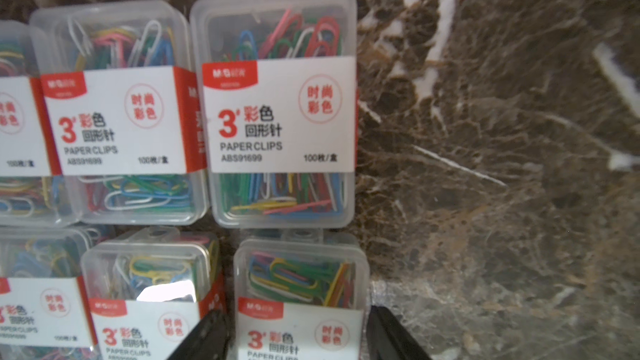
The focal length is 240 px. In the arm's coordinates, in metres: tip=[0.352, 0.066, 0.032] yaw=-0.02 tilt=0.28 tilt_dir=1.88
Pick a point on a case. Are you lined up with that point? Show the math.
Case: at (117, 35)
Spot straight below the gripper: (298, 320)
Offset right in the image ~ -0.059 m
Offset up in the image ~ 0.097 m
Image right, in the arm's axes = (cos(yaw), sin(yaw)) = (cos(-0.02), sin(-0.02)) = (1.000, -0.020)
Image up, in the arm's axes = (-sin(yaw), cos(yaw)) = (0.020, 1.000)
Move = offset right * image right + offset up * image up = -0.059 * (1.000, -0.020) + 0.097 * (0.020, 1.000) = (-0.057, 0.098) m
Target = tip + move = (0.352, 0.066) + (-0.057, 0.098) = (0.295, 0.164) m
Distance to move = sqrt((-0.057)**2 + 0.098**2) = 0.113 m
Lined up (within 0.02 m)? 0.113 >= 0.02, so no
